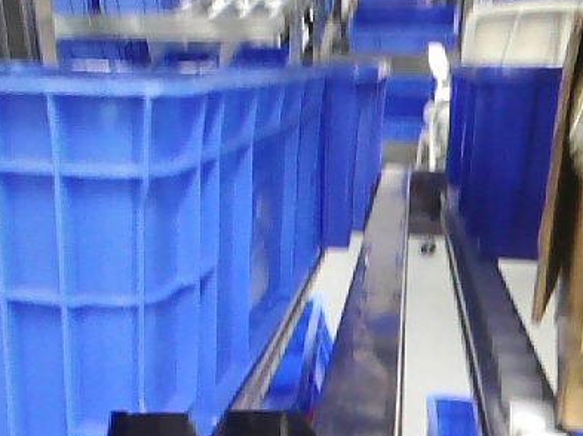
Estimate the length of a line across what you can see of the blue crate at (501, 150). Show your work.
Real span ≈ 16.7 cm
Edge pixels: (494, 257), (507, 67)
Span in the image = √((507 - 494)² + (257 - 67)²) = 190 px
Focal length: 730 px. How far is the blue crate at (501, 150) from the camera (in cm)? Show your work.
Depth = focal length · real span / span in the image = 730 · 16.7 / 190 = 64.2 cm
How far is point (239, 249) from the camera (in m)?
0.39
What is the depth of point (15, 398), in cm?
30.2
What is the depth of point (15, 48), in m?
0.95
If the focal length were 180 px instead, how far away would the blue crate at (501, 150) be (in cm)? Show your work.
Depth = focal length · real span / span in the image = 180 · 16.7 / 190 = 15.8 cm
